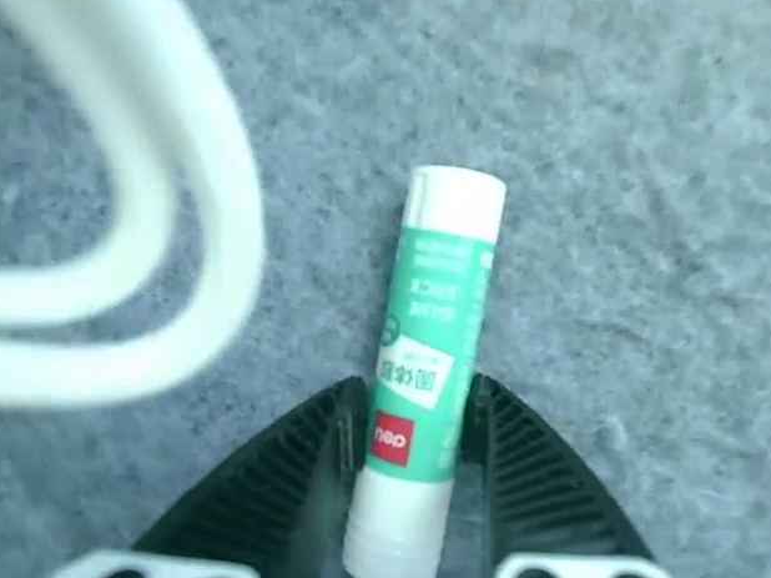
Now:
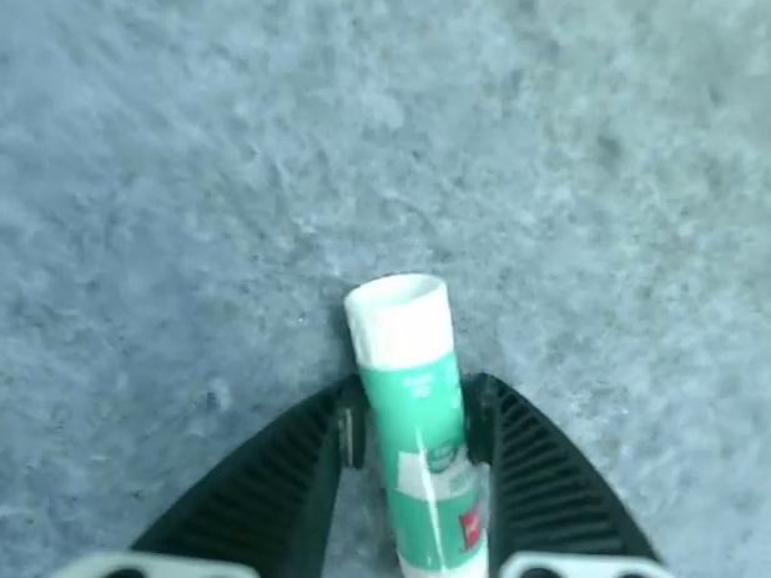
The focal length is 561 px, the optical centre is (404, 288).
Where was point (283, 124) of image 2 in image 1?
[658, 155]
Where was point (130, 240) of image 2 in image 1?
[516, 280]
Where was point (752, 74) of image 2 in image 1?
out of view
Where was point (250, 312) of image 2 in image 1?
[635, 340]
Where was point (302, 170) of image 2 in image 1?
[679, 194]
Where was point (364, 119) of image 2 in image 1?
[734, 140]
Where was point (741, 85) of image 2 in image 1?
out of view
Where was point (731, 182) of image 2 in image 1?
out of view
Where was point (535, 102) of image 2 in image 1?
out of view
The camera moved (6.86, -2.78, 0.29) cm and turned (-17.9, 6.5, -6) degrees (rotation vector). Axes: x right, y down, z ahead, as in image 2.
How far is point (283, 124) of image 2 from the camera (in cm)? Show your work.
Match in image 1: (658, 155)
Lens distortion: small
Corrected for the turn = (658, 155) rotated by (17.9, -6.5, 6) degrees = (633, -12)
Disparity in x = 633 - 283 = 350 px
Pixels from centre = 633 - 404 = 229 px
Depth = (focal length × move right - pixels from centre × move ahead) / disparity = (561 × 6.86 - 229 × 0.29) / 350 = (3848.46 - 66.41) / 350 = 3782.05 / 350 = 10.8 cm
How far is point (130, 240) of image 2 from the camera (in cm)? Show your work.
Match in image 1: (516, 280)
Lens distortion: small
Corrected for the turn = (516, 280) rotated by (17.9, -6.5, 6) degrees = (464, 109)
Disparity in x = 464 - 130 = 334 px
Pixels from centre = 464 - 404 = 60 px
Depth = (focal length × move right - pixels from centre × move ahead) / disparity = (561 × 6.86 - 60 × 0.29) / 334 = (3848.46 - 17.4) / 334 = 3831.06 / 334 = 11.5 cm
